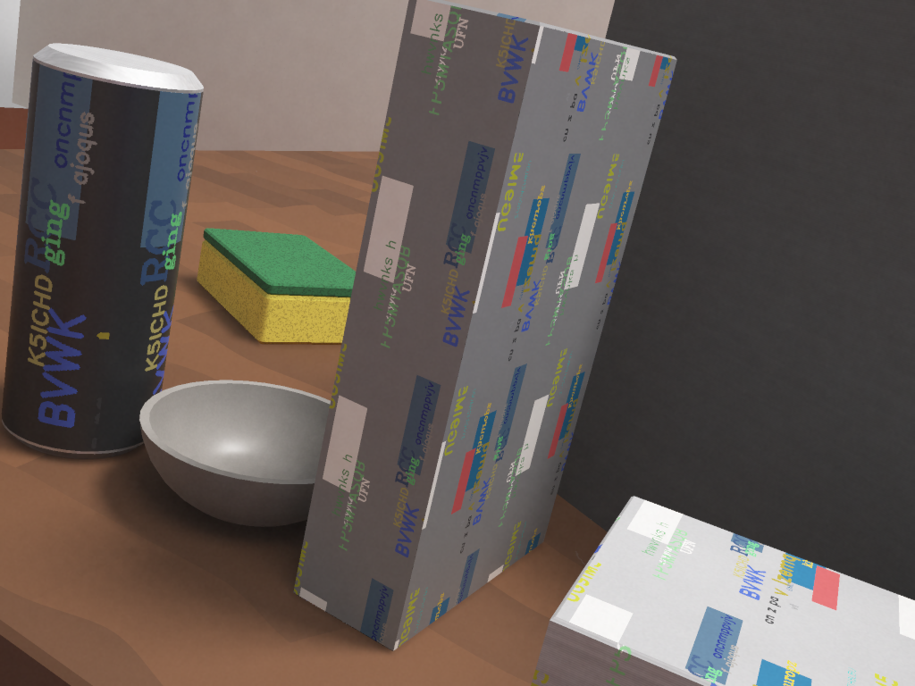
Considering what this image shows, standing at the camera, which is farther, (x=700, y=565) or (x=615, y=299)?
(x=615, y=299)

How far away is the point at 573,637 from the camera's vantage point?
193mm

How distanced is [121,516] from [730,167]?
0.751 ft

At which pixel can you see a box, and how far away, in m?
(474, 308), 0.253 m

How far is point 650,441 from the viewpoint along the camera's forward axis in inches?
14.45

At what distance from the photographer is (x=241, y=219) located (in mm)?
732

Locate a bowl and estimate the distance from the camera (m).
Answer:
(239,445), 0.369 m

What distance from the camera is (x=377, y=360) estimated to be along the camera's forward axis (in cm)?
27.1

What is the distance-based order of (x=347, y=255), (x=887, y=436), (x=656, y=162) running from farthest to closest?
(x=347, y=255) > (x=656, y=162) > (x=887, y=436)

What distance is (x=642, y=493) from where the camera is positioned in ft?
1.216

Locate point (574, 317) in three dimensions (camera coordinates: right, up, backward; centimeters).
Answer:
(3.6, 0.8, -31.4)

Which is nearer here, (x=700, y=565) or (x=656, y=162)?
(x=700, y=565)

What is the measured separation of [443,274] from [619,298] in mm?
139

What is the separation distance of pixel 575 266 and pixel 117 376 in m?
0.159

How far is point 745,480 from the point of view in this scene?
1.096ft

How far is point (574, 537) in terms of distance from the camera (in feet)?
1.231

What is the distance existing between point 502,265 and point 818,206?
115mm

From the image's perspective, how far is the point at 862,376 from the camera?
300 millimetres

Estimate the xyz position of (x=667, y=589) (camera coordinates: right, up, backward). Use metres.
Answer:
(0.044, -0.052, -0.214)
